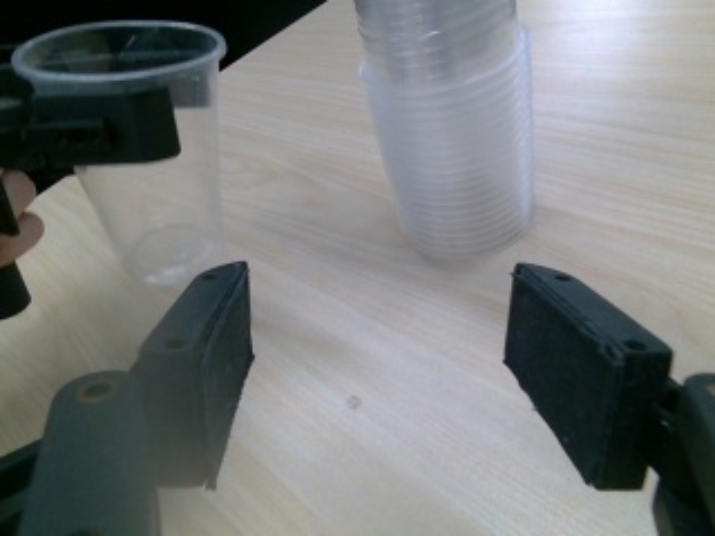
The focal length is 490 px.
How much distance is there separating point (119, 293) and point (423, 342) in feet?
0.659

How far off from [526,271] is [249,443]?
152mm

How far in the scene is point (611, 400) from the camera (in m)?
0.072

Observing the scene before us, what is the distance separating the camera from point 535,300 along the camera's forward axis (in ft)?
0.305

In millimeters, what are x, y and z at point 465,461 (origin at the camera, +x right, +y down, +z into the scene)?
(39, 70, 177)

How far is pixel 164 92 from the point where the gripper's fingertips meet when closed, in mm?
96

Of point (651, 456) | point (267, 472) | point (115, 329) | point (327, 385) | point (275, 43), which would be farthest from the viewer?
point (275, 43)

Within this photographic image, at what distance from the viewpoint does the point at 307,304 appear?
25.2cm

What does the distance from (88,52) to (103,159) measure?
70 millimetres

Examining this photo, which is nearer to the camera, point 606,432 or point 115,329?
point 606,432

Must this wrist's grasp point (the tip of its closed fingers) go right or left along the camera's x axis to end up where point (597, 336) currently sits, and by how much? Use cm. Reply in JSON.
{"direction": "right", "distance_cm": 3.3}

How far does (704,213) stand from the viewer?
0.225 meters

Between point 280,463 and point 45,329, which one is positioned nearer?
point 280,463

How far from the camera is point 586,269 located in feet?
0.724

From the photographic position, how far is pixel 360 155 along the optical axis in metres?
0.337

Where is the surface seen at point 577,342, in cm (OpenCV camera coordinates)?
(3.5, 1.2, 8.0)

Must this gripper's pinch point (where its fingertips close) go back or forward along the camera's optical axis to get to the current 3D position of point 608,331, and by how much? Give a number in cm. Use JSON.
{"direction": "back", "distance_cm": 3.7}

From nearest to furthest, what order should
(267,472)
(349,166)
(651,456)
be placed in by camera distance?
1. (651,456)
2. (267,472)
3. (349,166)

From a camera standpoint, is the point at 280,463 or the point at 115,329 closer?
the point at 280,463

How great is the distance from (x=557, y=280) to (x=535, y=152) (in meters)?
0.216

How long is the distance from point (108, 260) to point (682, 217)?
13.44 inches

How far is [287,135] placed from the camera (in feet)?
1.275

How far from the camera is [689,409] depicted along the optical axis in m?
0.065

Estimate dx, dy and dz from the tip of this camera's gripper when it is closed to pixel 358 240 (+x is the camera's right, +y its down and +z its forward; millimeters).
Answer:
(-4, -22, 164)

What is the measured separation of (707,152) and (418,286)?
0.161m

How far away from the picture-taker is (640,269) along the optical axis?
0.213m

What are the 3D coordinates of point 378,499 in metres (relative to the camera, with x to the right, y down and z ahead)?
(0.007, 0.083, 0.175)
